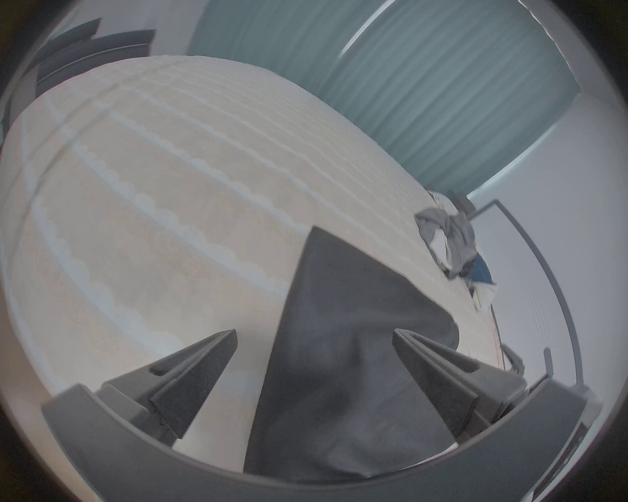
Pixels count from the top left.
1. How far off is the surface at (356, 102) from whoever took this picture?
108.0 cm
2. Need depth of the surface at (159, 250) from the camera.
9.7 cm
3. What is the distance between the surface at (356, 102) and the surface at (360, 159), measured point to point?
111.7 cm
4. Next: the surface at (241, 308) or the surface at (360, 159), which is closer to the camera?
The surface at (241, 308)
